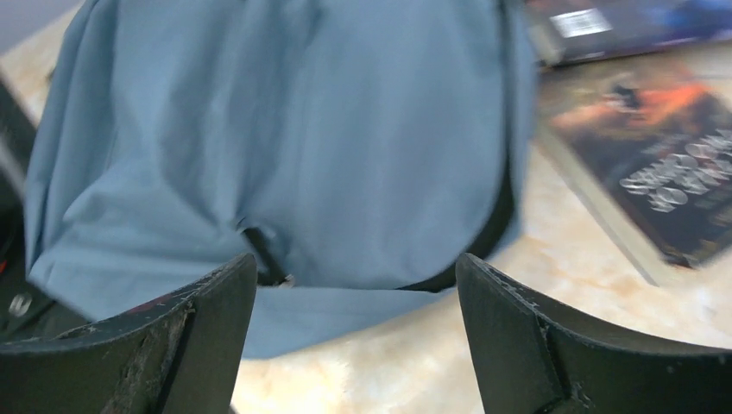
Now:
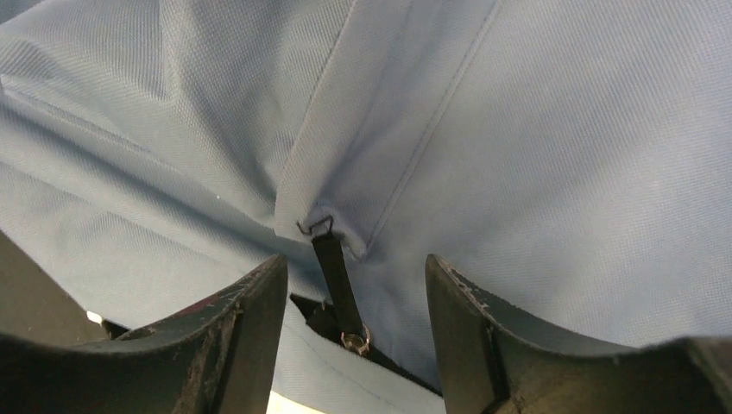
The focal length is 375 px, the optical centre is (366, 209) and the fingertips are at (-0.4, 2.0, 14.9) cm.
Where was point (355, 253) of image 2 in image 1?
[269, 236]
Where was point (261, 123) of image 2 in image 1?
[204, 187]
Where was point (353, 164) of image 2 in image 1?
[257, 194]
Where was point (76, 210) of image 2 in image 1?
[121, 279]
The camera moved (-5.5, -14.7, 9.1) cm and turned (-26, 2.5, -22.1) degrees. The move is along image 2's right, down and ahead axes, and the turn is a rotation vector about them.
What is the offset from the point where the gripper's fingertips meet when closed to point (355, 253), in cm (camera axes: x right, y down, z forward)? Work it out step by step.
Match in image 1: (269, 236)
Lens distortion: small
Without the rotation = (269, 236) rotated by (26, -2.5, 22.1) degrees = (273, 14)
Disparity in y = 14 - 253 = -239 px
Pixels from centre = 14 - 209 = -195 px
Depth = (focal length * move down - pixels from centre * move ahead) / disparity = (375 * (-14.7) - (-195) * 9.1) / (-239) = (-5512.5 - (-1774.5)) / (-239) = -3738 / (-239) = 15.6 cm
Right of the camera = (x - centre x) * depth / focal length = (355 - 366) * 15.6 / 375 = -0.5 cm
Down from the camera = (y - centre y) * depth / focal length = (253 - 209) * 15.6 / 375 = 1.8 cm
Offset = (right, down, depth) - fingertips = (-0.5, 1.8, 15.6) - (-0.4, 2.0, 14.9) = (-0.1, -0.2, 0.7) cm
Between the fingers? maybe
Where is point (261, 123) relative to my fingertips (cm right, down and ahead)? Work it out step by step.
Match in image 1: (204, 187)
Lens distortion: small
Without the rotation = (204, 187) rotated by (26, -2.5, 22.1) degrees = (213, -82)
Disparity in y = -82 - 123 = -205 px
Pixels from centre = -82 - 209 = -291 px
Depth = (focal length * move down - pixels from centre * move ahead) / disparity = (375 * (-14.7) - (-291) * 9.1) / (-205) = (-5512.5 - (-2648.1)) / (-205) = -2864.4 / (-205) = 14.0 cm
Right of the camera = (x - centre x) * depth / focal length = (261 - 366) * 14.0 / 375 = -3.9 cm
Down from the camera = (y - centre y) * depth / focal length = (123 - 209) * 14.0 / 375 = -3.2 cm
Offset = (right, down, depth) - fingertips = (-3.9, -3.2, 14.0) - (-0.4, 2.0, 14.9) = (-3.5, -5.2, -0.9) cm
Between the fingers? no
